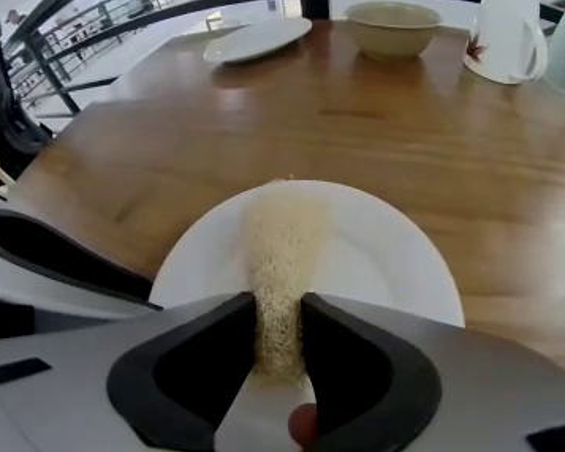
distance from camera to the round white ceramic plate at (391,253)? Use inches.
4.5 in from the camera.
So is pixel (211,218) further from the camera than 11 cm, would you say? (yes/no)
Yes
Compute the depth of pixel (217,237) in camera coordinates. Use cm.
Maybe 13.7 cm.
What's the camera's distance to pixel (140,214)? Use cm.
Around 16.9 cm.
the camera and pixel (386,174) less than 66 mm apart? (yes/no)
No
